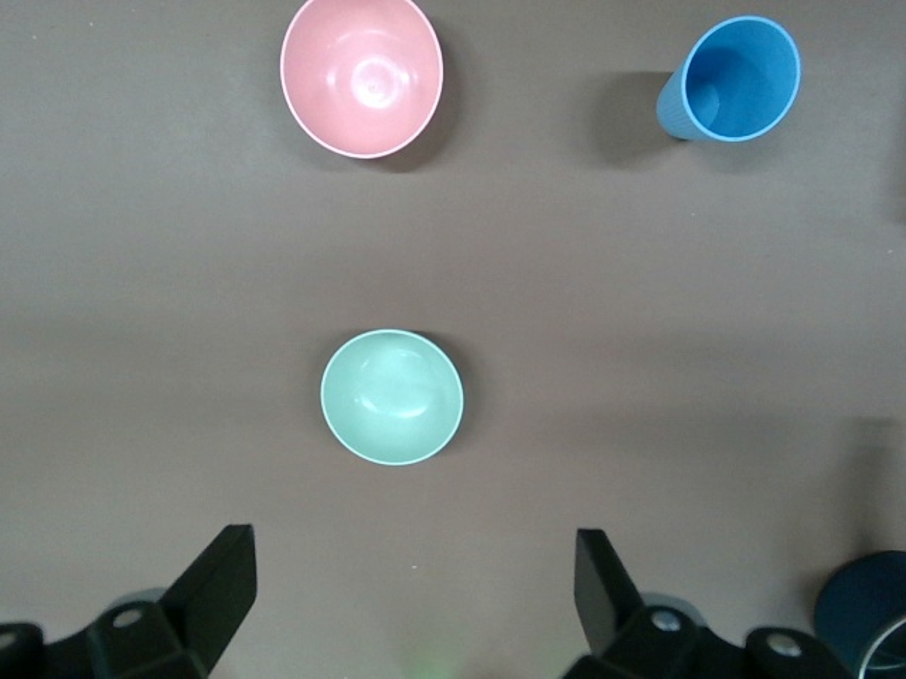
[request] Estimate how far from the lens the pink bowl at pixel [360, 60] is.
[reply] 49.1 centimeters
[request] Which lies at the greater depth: the blue cup at pixel [734, 88] or the pale green bowl at pixel [391, 389]?
[reply] the pale green bowl
[request] Judging by the image, how wide do you think the pale green bowl at pixel [391, 389] is?
[reply] 13.9 centimeters
